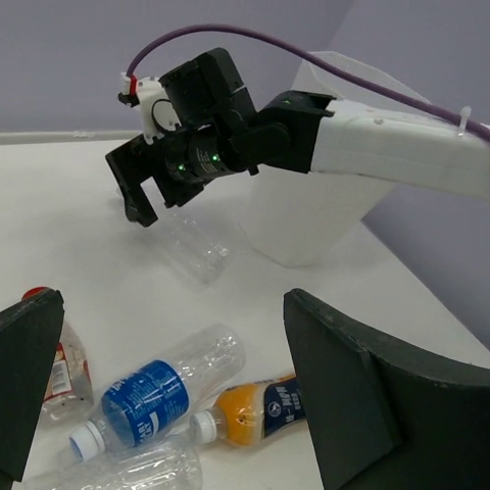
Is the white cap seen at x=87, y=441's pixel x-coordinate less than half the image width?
yes
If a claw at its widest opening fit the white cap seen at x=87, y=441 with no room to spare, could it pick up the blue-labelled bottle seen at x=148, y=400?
no
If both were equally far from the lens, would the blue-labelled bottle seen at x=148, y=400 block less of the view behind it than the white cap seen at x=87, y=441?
no
